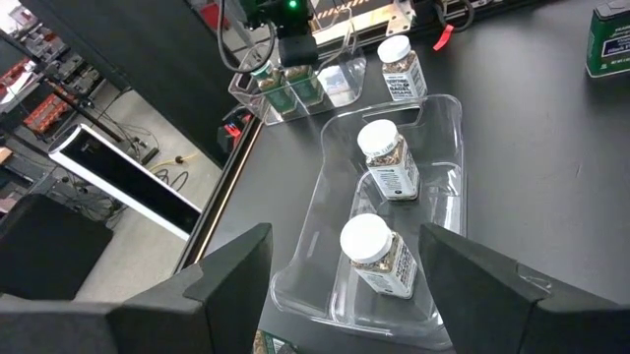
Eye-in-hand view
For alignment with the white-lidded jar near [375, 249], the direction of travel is right.
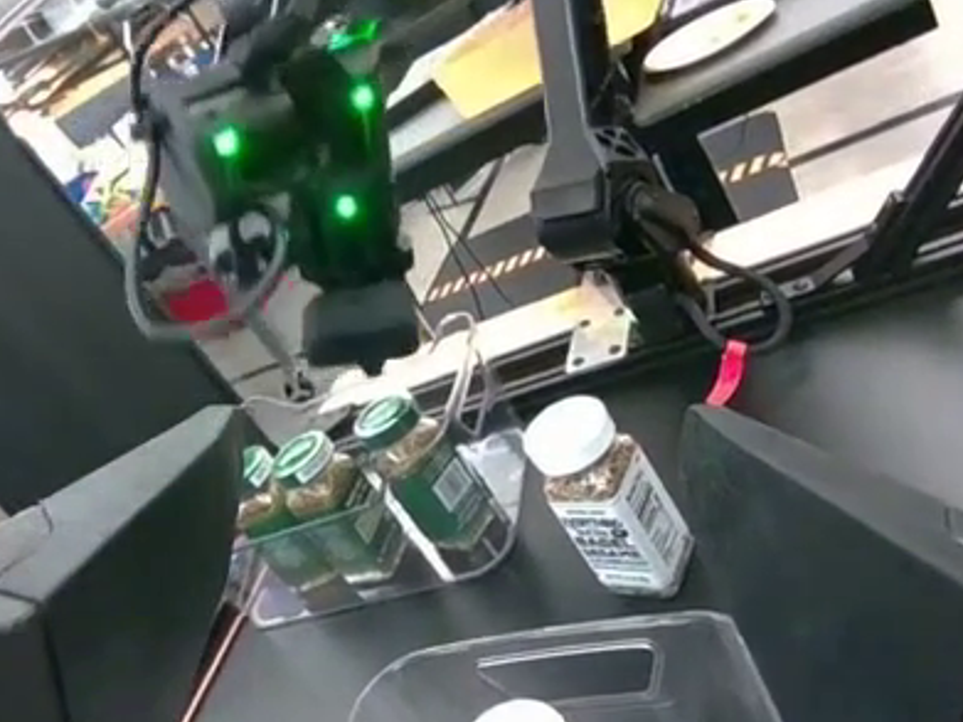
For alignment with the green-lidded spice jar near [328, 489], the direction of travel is left.
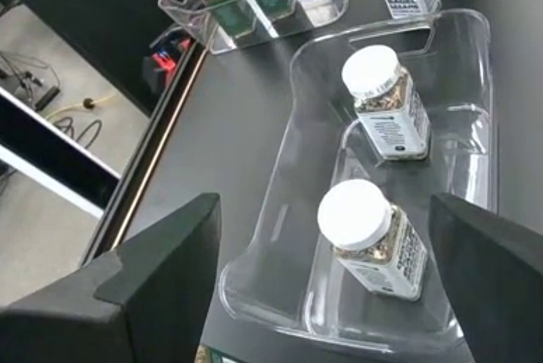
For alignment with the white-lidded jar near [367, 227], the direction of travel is right.
